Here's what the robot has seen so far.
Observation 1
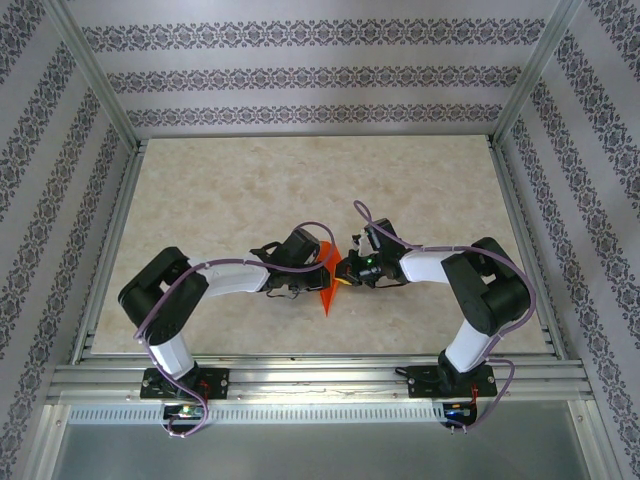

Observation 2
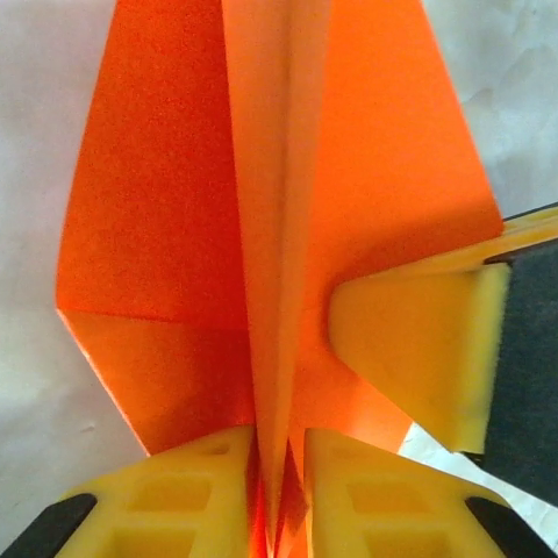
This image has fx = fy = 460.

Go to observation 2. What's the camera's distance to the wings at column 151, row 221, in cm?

8.6 centimeters

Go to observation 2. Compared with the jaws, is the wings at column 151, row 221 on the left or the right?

left

